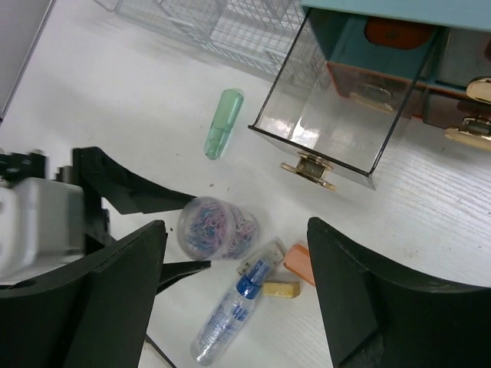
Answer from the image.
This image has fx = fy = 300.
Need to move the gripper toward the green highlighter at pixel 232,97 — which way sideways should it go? left
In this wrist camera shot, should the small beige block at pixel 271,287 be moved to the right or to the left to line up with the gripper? left
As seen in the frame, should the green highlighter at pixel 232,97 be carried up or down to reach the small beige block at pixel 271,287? down
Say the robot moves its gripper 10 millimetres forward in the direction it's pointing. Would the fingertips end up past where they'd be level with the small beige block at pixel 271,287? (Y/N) N
